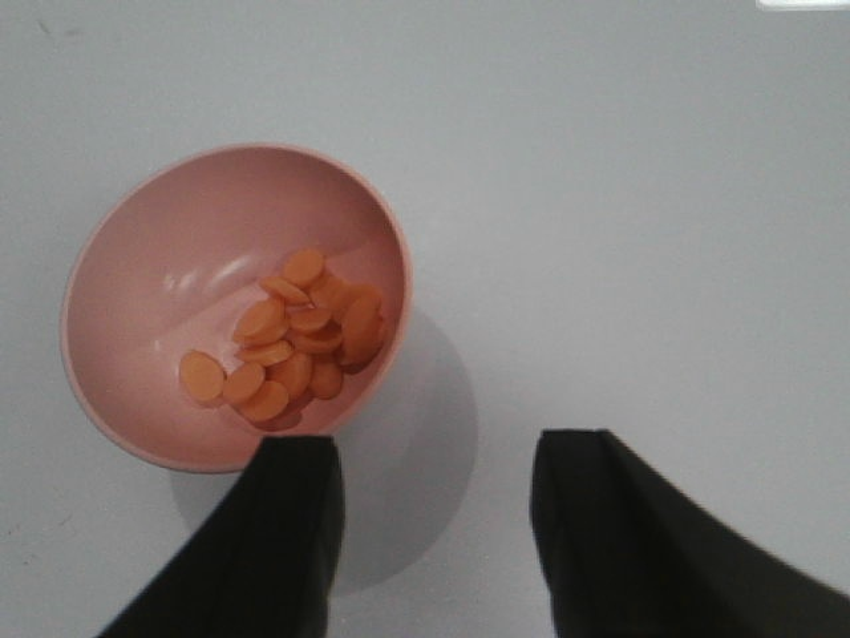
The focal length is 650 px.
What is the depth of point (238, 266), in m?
0.31
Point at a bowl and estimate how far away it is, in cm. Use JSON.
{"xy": [166, 271], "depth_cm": 29.6}
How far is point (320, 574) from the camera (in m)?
0.09
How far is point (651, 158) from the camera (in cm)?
32.5
